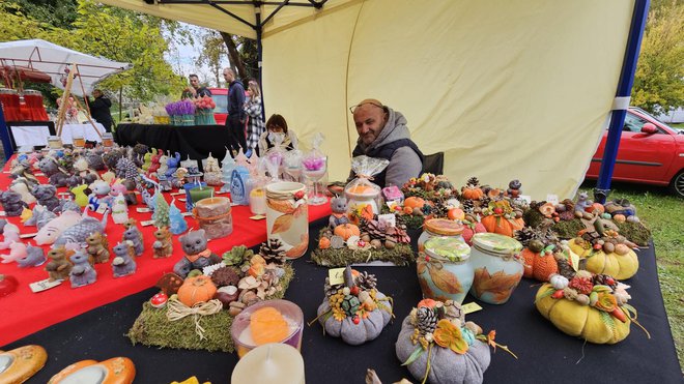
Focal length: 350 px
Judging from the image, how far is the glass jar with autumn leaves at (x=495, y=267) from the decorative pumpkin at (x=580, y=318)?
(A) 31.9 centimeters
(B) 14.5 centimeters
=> B
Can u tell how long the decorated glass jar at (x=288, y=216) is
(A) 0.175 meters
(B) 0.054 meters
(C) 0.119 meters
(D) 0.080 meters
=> A
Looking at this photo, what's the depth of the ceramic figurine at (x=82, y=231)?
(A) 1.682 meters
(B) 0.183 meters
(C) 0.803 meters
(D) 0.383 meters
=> C
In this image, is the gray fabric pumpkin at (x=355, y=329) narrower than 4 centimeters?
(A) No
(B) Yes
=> A
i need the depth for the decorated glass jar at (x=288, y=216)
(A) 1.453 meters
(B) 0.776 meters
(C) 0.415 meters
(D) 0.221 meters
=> B
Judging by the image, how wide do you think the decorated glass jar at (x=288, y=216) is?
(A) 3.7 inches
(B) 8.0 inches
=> A
